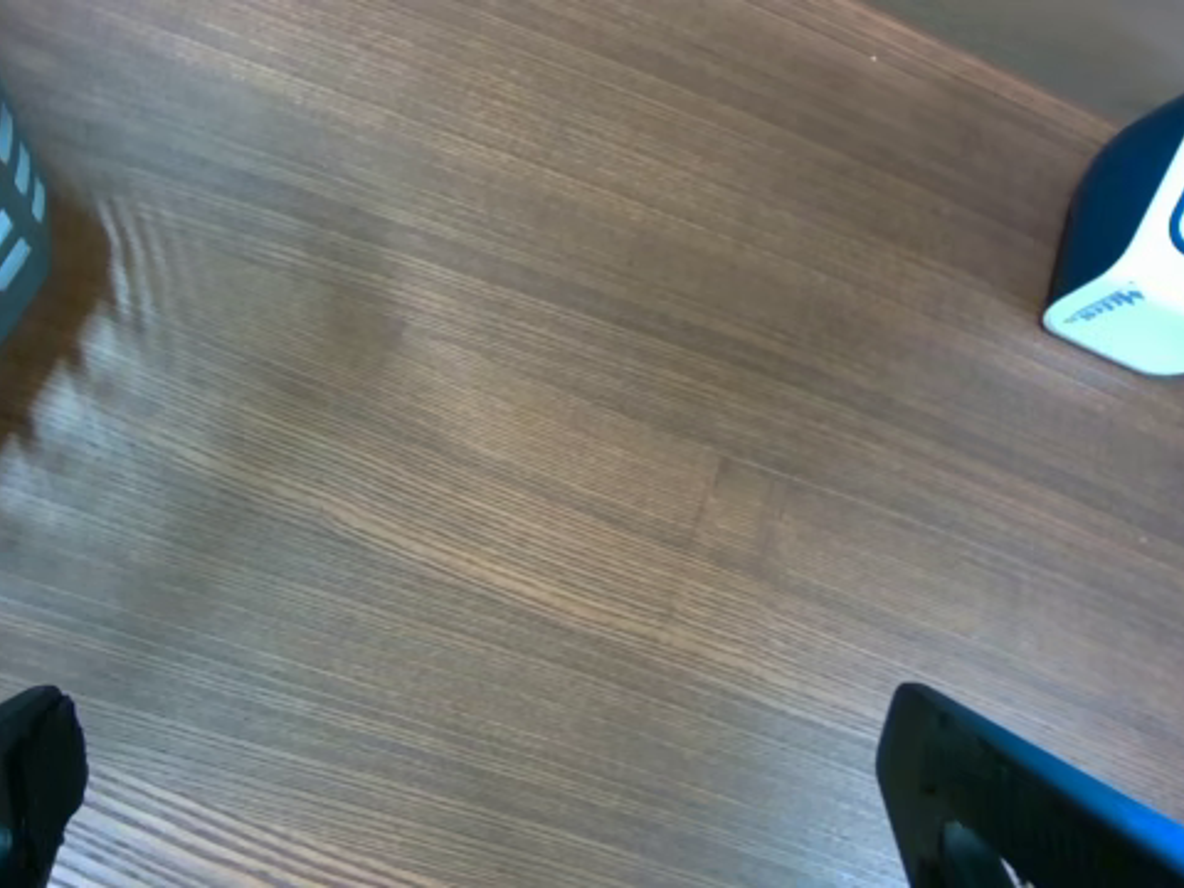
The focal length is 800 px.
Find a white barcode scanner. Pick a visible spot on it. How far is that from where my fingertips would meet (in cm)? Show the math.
Where the fingertips would meet: pixel (473, 729), depth ≈ 9.5 cm
White barcode scanner: pixel (1163, 262), depth ≈ 37.0 cm
Ahead = object depth - fingertip depth = 37.0 - 9.5 = 27.5 cm
Right of the fingertips ≈ 32.0 cm
Down from the fingertips ≈ -12.0 cm
Distance = √(ahead² + right² + down²) = √(27.5² + 32.0² + (-12.0)²) = 43.9 cm
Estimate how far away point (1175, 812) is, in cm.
38.8
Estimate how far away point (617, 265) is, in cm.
39.3
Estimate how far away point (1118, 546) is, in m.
0.41
